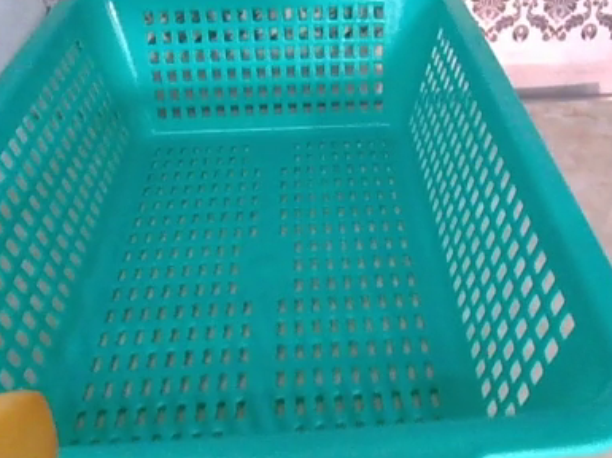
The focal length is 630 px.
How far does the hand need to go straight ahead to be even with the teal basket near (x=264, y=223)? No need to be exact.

About 27 centimetres.

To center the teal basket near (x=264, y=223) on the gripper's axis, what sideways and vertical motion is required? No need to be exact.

Left: 6 centimetres, down: 12 centimetres.

